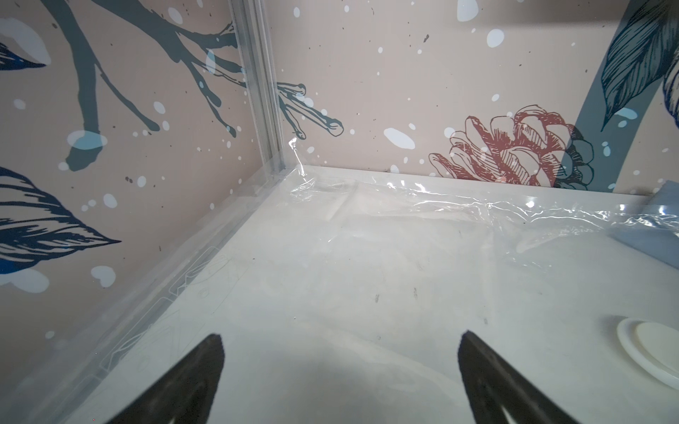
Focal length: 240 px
Input: From the camera, how far is the spot at (x=563, y=293) in centimeters? Roughly is fine. Write numbers in words.
Output: twenty-three centimetres
Input: what depth is the spot at (x=66, y=252) at
Measure in centimeters. Roughly is fine. Write numbers in words.
Output: twenty-three centimetres
Input: Could you estimate how far the spot at (x=401, y=295) is from the camera in centimeters? Roughly is fine. Write numbers in words.
Output: twenty-four centimetres
Input: Looking from the camera, how much further away is the spot at (x=313, y=95) than the spot at (x=172, y=133) in centimeters? Roughly is fine. Write numbers in words.
Output: fourteen centimetres
Input: Of the spot at (x=576, y=59) and the spot at (x=128, y=119), which is a longer way from the camera?
Output: the spot at (x=576, y=59)
Input: From the spot at (x=401, y=295), how far is the spot at (x=313, y=95) in centimeters? Roughly is fine. Write numbers in words.
Output: thirty-eight centimetres
